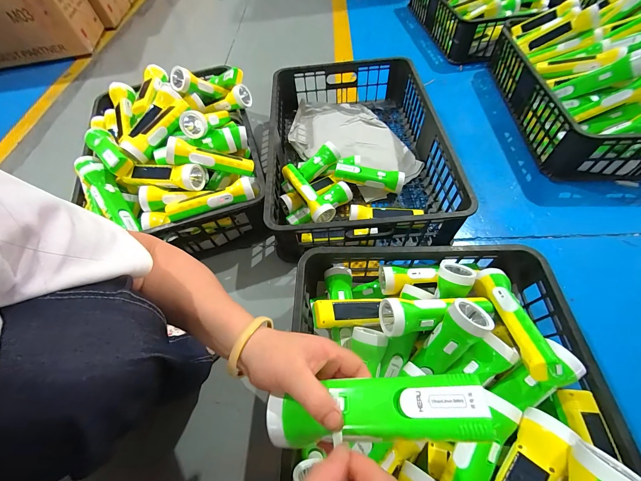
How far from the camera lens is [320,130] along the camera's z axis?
0.80 m

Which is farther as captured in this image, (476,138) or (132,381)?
(476,138)

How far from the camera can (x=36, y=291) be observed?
0.19 metres

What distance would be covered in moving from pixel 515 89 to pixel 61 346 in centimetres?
110.6

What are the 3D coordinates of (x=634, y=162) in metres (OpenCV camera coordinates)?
(0.729, -0.181, 0.627)

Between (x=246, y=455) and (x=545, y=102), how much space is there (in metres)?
1.03

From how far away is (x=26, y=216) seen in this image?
0.571 feet

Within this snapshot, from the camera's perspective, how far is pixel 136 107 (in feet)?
2.04

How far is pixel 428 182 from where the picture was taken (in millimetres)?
690

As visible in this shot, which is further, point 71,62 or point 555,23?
point 71,62

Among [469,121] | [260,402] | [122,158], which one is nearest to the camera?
[260,402]

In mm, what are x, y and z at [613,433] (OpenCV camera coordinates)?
(343, 227, 316)

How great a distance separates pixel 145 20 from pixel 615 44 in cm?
191.2

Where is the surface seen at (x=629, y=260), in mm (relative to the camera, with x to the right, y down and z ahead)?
(675, 43, 588)

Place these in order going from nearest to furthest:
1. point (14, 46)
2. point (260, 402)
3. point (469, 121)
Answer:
point (260, 402) < point (469, 121) < point (14, 46)

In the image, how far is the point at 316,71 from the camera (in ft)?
2.57

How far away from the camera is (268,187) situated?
54.7 cm

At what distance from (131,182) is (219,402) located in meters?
0.47

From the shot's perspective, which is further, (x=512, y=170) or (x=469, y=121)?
(x=469, y=121)

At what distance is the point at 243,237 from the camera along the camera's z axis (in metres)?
0.64

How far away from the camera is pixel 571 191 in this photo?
0.67 meters

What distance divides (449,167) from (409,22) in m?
1.06

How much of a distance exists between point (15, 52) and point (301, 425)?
1.75 meters
